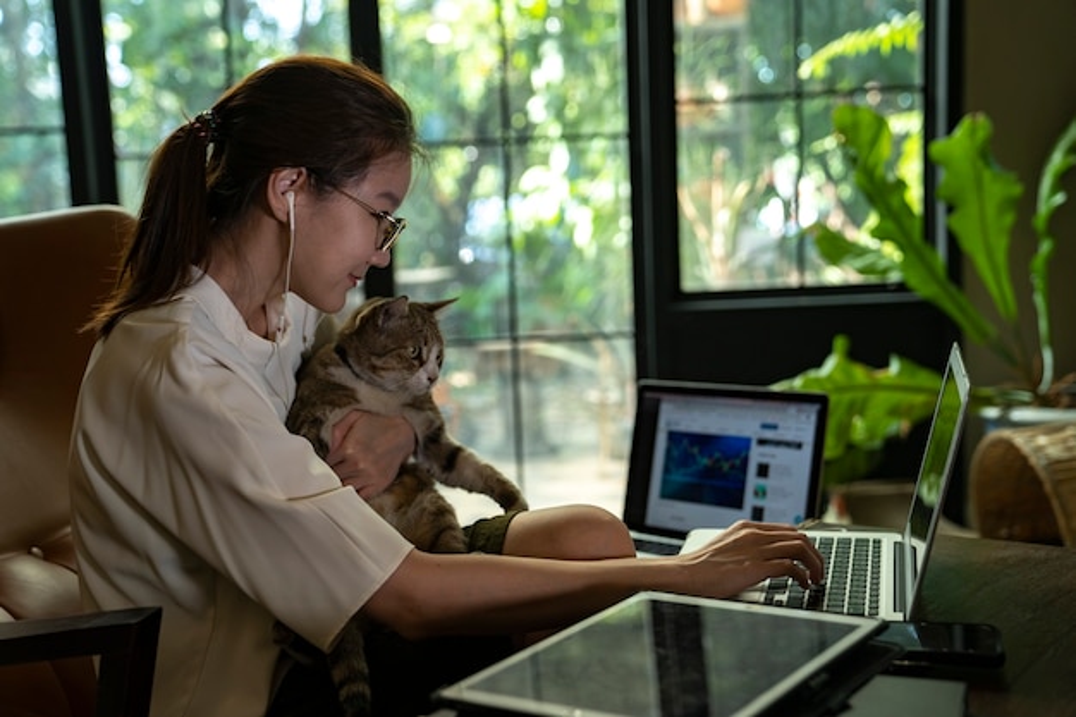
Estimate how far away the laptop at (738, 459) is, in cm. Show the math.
Edges: (628, 459), (823, 459)
Real span across the view: about 30.6 cm
Span in the image = 823 - 628 = 195 px
Focal length: about 1270 px
Distance from the camera = focal length * real span / span in the image = 1270 * 30.6 / 195 = 199.3 cm
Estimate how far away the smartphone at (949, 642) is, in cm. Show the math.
Edges: (877, 639), (1003, 646)
Real span across the view: about 11.7 cm
Span in the image = sqrt((1003 - 877)^2 + (646 - 639)^2) = 126 px
Distance from the camera = focal length * real span / span in the image = 1270 * 11.7 / 126 = 117.9 cm
